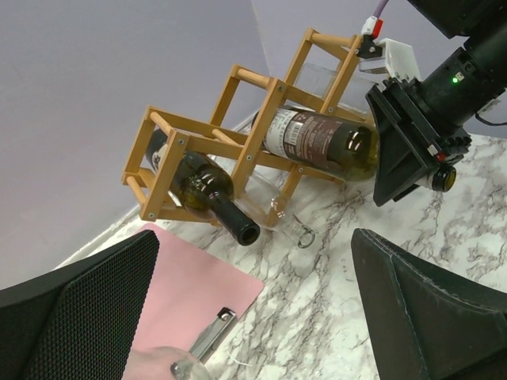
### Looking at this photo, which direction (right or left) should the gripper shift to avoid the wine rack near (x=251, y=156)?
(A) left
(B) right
B

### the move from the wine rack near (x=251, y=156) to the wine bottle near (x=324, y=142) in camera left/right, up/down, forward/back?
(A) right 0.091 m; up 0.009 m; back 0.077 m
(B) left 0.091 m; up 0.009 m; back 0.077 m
A

